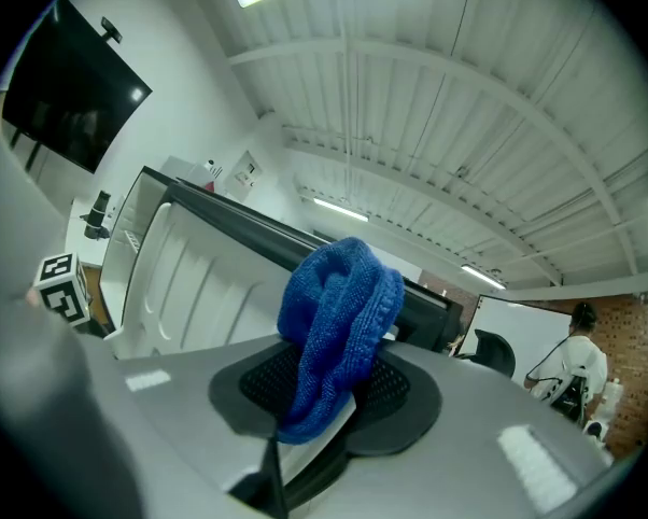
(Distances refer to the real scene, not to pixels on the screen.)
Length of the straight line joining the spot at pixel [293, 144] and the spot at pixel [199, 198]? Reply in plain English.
That's roughly 2.92 metres.
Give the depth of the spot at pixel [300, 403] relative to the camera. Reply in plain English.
That's 0.08 metres.
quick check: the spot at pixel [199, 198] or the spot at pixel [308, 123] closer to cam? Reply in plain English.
The spot at pixel [199, 198] is the nearer one.
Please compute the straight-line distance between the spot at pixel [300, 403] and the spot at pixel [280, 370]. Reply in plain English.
Estimated: 0.03 metres.
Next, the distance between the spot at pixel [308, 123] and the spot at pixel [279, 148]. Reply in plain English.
Estimated: 0.70 metres.
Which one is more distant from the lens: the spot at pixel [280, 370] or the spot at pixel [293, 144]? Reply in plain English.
The spot at pixel [293, 144] sits farther back.
